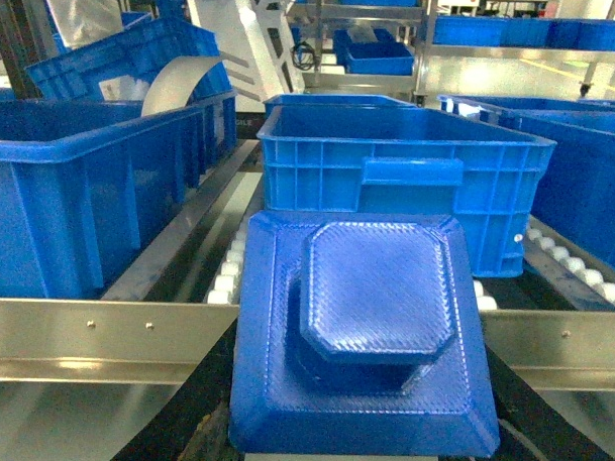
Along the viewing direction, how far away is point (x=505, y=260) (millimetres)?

That's 483 millimetres.

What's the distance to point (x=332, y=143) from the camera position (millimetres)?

Approximately 420 millimetres.

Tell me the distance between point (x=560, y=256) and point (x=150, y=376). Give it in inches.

About 22.1 inches apart.

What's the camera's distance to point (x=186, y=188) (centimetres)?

Around 75.0 centimetres.

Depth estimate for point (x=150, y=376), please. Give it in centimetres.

It's roughly 42.8 centimetres from the lens.

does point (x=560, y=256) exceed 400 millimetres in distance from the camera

Yes.

